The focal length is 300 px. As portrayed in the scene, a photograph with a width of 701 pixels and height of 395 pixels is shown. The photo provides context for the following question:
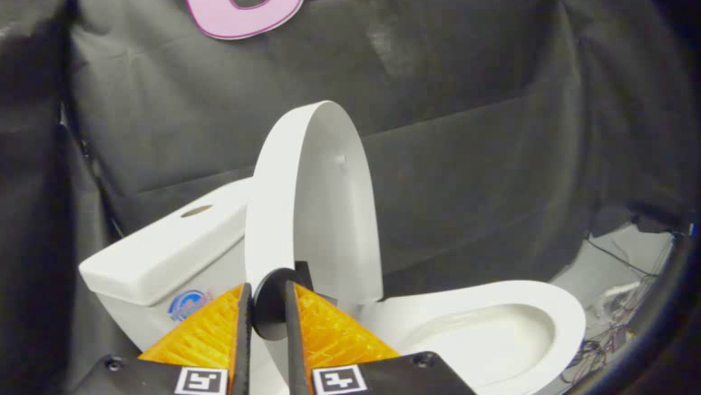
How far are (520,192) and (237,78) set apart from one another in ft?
2.815

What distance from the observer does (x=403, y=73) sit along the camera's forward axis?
2.058ft

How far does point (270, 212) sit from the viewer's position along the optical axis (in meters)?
0.156

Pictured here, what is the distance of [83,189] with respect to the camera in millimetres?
442

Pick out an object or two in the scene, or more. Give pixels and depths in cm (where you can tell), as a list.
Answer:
- small round blue sticker [188,305]: 24.7 cm
- small square black-and-white code marker [201,382]: 5.9 cm
- white tank [160,254]: 22.9 cm
- upright toilet lid [312,198]
- open bowl [485,339]: 41.3 cm

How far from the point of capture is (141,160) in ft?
1.846

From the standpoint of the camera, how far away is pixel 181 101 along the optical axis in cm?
55.2

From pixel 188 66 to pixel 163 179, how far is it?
1.025 feet

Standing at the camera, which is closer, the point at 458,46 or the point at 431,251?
the point at 458,46

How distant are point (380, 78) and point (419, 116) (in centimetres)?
13.8

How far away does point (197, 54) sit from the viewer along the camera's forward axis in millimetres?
525

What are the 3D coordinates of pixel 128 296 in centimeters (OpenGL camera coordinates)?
(-19.6, -11.4, -20.5)

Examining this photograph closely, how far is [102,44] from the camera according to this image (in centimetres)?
43.1

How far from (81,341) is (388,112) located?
2.660 feet

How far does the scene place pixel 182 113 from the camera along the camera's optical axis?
0.561m

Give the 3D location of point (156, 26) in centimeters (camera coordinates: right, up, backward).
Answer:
(-42.2, 45.7, -46.7)

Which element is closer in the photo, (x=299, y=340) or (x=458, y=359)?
(x=299, y=340)

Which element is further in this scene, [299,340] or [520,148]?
[520,148]
